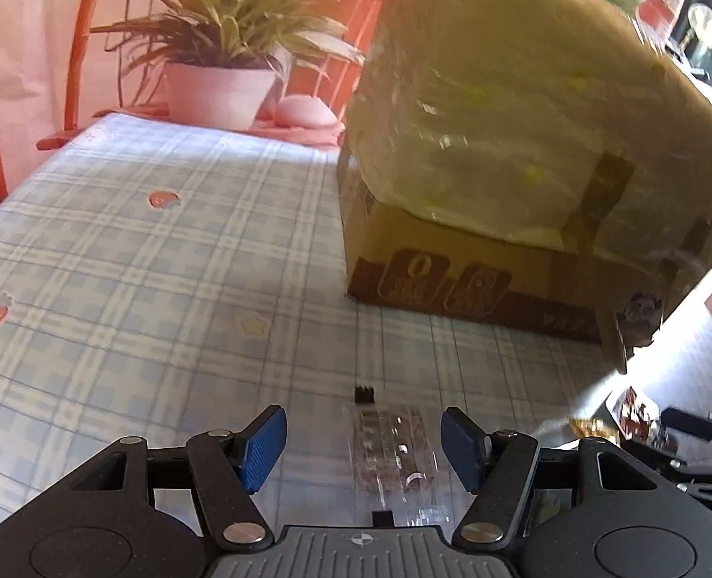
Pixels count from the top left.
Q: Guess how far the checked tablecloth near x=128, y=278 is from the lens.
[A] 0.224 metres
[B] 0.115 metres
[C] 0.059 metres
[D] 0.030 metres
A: [A] 0.224 metres
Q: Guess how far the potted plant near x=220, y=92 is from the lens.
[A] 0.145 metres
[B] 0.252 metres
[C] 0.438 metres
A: [C] 0.438 metres
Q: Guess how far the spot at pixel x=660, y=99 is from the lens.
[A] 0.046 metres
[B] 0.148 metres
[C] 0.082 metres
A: [B] 0.148 metres
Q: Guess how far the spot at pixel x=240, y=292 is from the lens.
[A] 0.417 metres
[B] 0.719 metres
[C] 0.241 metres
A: [C] 0.241 metres
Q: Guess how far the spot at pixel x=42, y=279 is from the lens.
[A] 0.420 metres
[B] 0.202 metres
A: [B] 0.202 metres
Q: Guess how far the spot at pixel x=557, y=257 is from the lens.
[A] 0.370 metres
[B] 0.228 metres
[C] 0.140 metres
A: [B] 0.228 metres
